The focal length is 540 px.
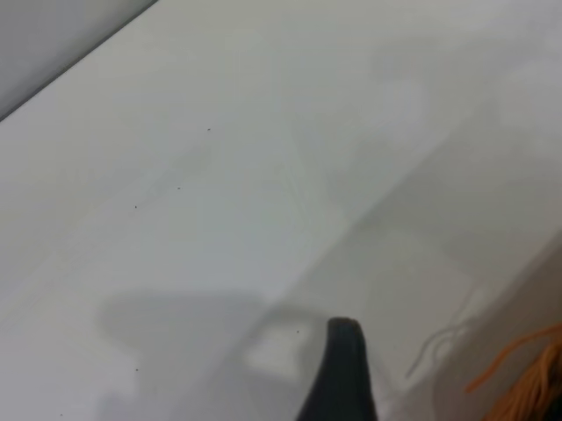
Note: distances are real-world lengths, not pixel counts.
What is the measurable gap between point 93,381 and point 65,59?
8.69 inches

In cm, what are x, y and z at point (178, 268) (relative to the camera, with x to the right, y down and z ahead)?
(-6.9, 3.3, 34.3)

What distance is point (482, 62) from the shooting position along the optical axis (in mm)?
407

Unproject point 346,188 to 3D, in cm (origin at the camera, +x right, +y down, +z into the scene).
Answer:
(4.1, -2.0, 37.0)

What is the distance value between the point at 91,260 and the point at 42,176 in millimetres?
65

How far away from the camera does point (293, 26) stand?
0.397 metres

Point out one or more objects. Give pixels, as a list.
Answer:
- brown basket [527,373]

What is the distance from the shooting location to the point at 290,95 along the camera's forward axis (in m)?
0.383

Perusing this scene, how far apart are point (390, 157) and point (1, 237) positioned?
0.260m

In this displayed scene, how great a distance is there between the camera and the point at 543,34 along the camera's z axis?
41.8 cm

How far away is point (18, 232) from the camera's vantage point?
341 millimetres

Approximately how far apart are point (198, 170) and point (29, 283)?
0.125 m

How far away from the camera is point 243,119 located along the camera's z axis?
0.375 m

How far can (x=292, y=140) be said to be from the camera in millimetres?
374

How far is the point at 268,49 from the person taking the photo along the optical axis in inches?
15.36
